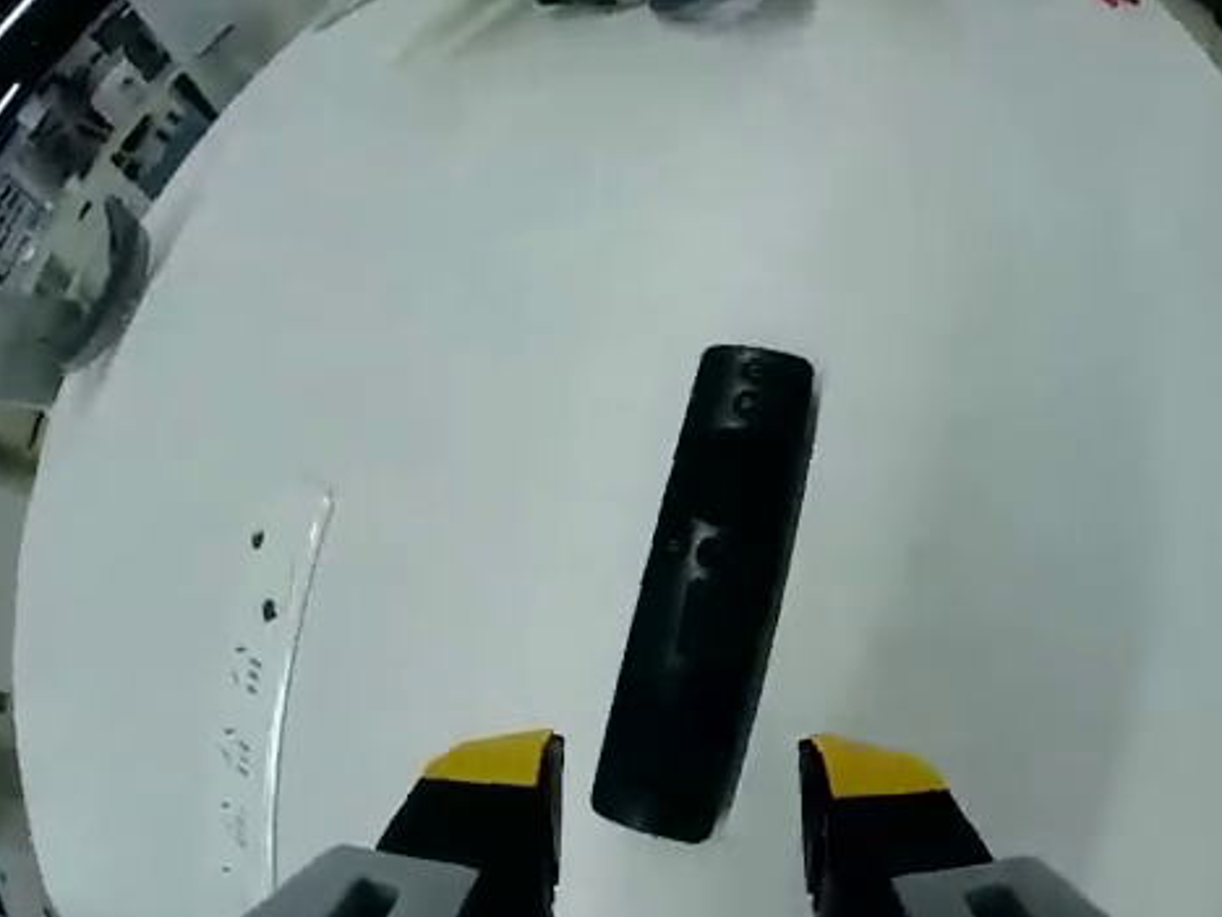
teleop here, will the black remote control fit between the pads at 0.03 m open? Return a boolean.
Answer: False
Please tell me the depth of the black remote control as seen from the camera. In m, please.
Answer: 0.154 m
